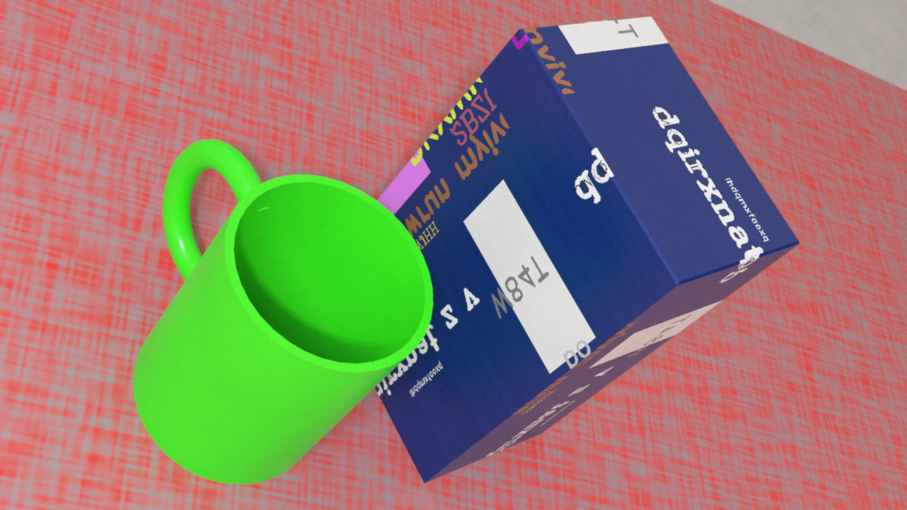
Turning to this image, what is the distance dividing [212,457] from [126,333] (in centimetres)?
6.0

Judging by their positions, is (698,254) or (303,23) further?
(303,23)

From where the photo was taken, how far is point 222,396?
377mm

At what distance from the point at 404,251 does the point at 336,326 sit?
54mm

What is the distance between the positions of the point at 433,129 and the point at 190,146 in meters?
0.184

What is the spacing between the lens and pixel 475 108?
0.398 metres

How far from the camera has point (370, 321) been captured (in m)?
0.419

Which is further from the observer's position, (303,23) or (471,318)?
(303,23)

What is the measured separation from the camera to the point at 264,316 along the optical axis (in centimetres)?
45.5

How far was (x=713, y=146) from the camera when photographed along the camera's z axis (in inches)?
15.58

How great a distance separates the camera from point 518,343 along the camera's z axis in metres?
0.405

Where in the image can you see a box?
[565,234]

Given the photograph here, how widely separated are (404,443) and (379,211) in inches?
4.38

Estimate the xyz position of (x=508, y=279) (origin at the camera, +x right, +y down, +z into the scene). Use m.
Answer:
(0.019, 0.008, 0.402)

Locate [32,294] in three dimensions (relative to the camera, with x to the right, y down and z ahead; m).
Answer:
(-0.149, 0.014, 0.418)

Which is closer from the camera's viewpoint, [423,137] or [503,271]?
[503,271]

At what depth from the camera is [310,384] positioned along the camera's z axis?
1.183ft

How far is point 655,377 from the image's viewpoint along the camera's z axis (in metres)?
0.558
